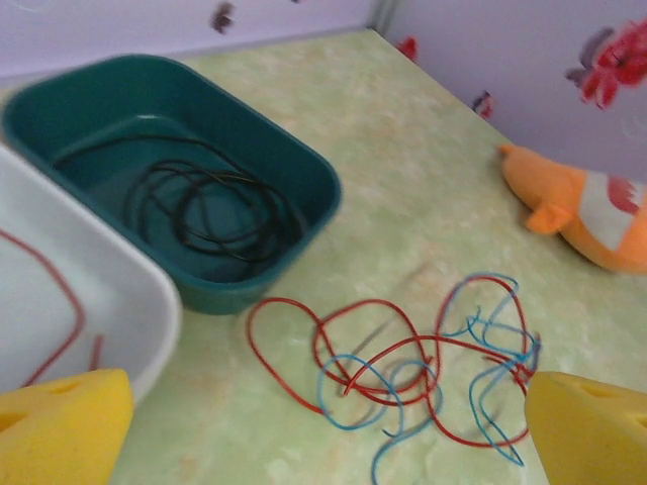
how much distance between gripper fingers and the orange plush toy
426 mm
Is 200 mm more than the distance from the fingertips to the teal bin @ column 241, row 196? Write 1 for yes and 0 for no.
0
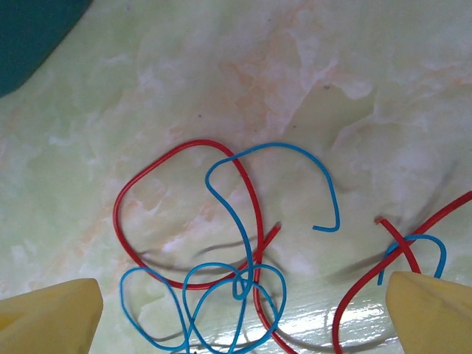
how much distance between gripper fingers and the teal bin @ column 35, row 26
183 mm
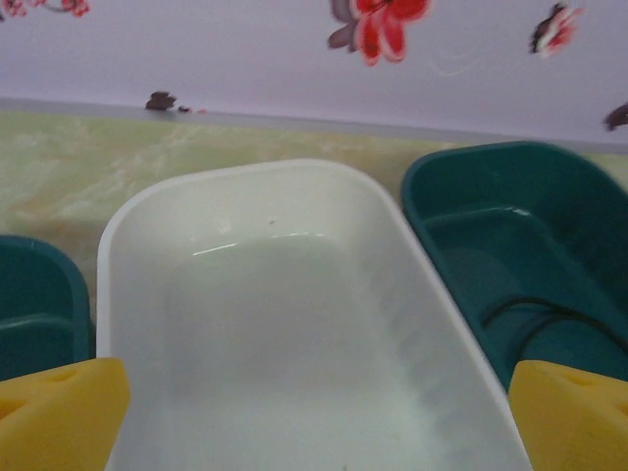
how much distance between gripper fingers and the white tub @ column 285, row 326
150 mm
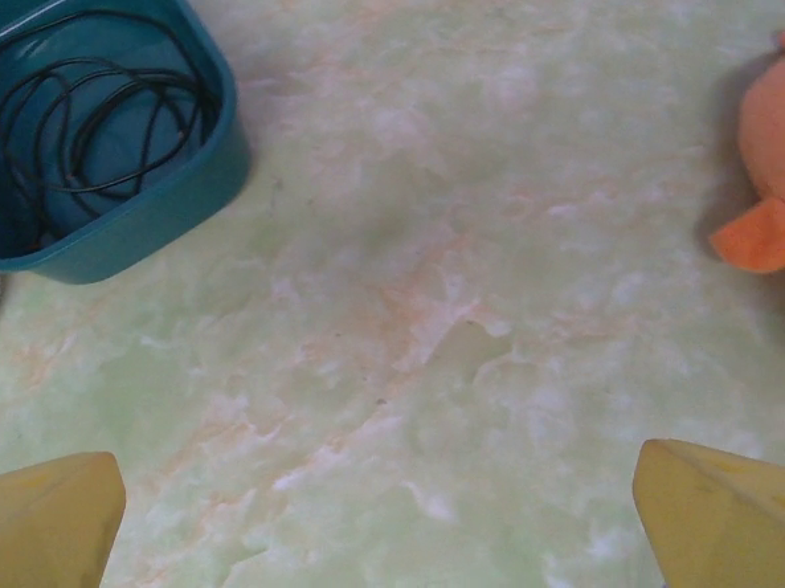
how much distance between gripper fingers and the orange plush toy
241 mm
